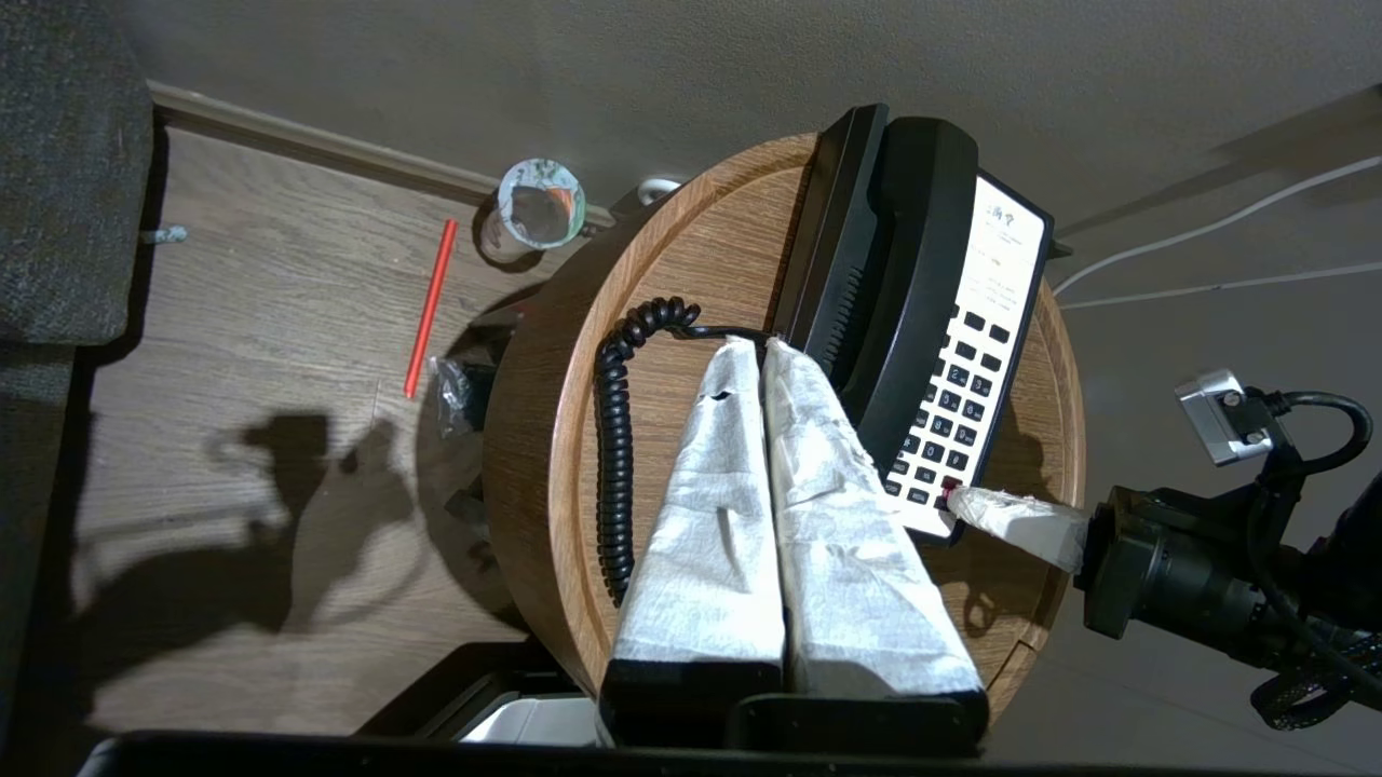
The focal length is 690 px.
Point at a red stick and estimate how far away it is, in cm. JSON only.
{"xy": [429, 308], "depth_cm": 87.7}
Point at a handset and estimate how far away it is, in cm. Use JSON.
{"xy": [907, 271], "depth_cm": 32.9}
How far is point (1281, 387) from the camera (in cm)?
78.3
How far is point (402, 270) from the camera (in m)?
0.861
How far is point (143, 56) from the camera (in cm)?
59.1
